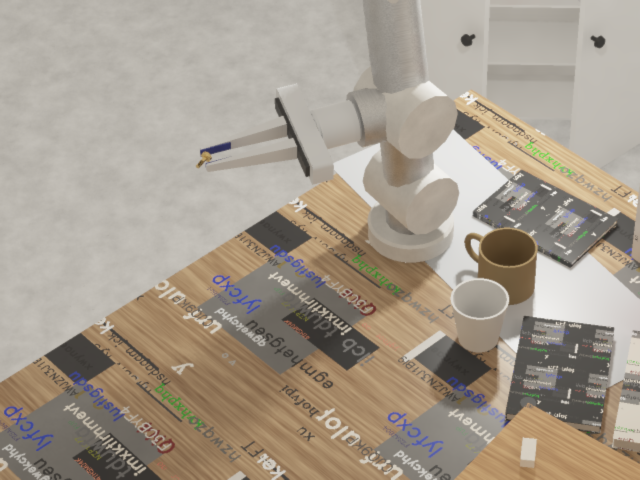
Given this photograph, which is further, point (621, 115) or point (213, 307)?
point (621, 115)

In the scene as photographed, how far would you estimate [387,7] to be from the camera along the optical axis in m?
2.388

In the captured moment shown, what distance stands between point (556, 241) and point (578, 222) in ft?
0.181

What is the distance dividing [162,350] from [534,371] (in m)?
0.530

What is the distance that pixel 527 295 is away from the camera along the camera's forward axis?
2.662 meters

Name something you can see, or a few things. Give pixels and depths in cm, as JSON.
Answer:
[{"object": "mug", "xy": [506, 260], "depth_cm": 271.1}, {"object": "cup", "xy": [479, 313], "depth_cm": 262.1}]

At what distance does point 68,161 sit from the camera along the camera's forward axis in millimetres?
4251

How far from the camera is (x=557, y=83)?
4.393m

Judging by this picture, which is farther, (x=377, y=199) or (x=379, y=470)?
(x=377, y=199)

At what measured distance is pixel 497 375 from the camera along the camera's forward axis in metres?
2.562

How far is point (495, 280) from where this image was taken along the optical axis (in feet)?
8.639

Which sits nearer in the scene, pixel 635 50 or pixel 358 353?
pixel 358 353

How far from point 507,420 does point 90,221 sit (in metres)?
1.797

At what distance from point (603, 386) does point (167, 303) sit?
25.45 inches

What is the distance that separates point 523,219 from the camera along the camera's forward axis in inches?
109.41

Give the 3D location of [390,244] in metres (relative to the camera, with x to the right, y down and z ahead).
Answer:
(0.105, 0.007, 2.716)

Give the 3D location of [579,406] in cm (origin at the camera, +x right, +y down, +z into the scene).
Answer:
(35.4, 22.7, 249.4)

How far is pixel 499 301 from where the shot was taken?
258.8 cm
